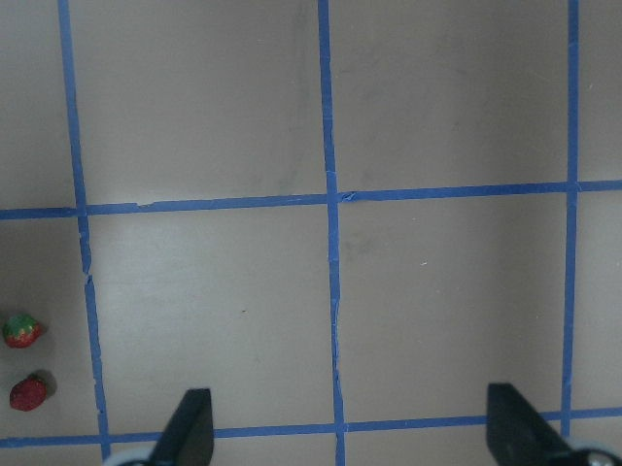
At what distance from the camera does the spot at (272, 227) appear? 44.3 centimeters
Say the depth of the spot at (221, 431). 46.8 centimeters
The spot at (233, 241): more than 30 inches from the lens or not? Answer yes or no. no
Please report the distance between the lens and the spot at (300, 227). 44.3 centimeters
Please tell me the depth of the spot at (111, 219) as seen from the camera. 43.9 centimeters
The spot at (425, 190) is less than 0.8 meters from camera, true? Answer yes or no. yes
